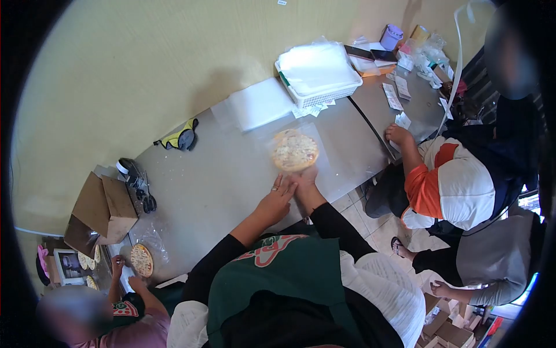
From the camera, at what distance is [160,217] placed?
0.59 metres

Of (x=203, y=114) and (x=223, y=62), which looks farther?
(x=203, y=114)

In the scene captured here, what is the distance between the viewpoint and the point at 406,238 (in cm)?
124.3

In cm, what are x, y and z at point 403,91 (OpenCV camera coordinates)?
(65.4, -45.1, 70.5)

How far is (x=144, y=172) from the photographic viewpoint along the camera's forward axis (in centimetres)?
64.3

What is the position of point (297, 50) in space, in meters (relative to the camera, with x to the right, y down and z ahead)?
(0.066, -0.518, 0.603)

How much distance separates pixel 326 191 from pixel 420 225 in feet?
1.59

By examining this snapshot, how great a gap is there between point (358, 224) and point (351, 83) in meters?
1.08

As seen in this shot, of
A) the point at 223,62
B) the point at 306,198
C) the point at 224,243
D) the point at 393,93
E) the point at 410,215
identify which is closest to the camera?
the point at 224,243

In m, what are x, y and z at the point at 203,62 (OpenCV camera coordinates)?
(-0.271, -0.394, 0.484)

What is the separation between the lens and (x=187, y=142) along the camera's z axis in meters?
0.65

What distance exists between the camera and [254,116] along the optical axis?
0.67 m

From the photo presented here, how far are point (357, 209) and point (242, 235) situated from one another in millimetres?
1161

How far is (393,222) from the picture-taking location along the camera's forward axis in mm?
1278

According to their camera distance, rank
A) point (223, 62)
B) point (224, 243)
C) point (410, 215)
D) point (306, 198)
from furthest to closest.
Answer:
point (410, 215) → point (223, 62) → point (306, 198) → point (224, 243)

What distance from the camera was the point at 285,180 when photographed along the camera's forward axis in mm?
485

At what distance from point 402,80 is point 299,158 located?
2.778 feet

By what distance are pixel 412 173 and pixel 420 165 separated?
0.151ft

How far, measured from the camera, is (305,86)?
1.897 feet

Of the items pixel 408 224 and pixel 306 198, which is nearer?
pixel 306 198

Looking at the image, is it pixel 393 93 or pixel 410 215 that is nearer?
pixel 410 215

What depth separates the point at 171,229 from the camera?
584 mm

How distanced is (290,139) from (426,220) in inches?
25.72
